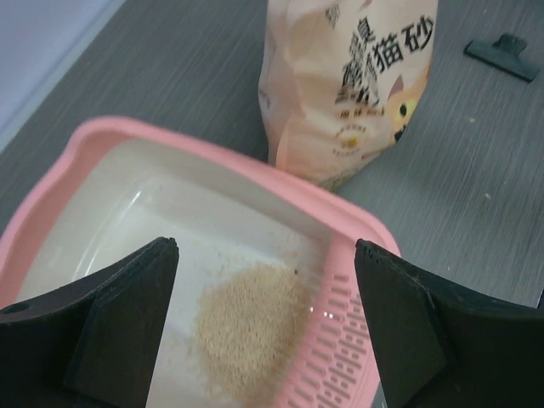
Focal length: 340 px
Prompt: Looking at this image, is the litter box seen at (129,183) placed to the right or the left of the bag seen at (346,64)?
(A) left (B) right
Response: A

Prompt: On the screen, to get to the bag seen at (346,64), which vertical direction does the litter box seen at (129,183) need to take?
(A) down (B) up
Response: B

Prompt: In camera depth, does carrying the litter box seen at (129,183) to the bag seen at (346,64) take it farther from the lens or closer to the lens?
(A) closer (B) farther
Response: A

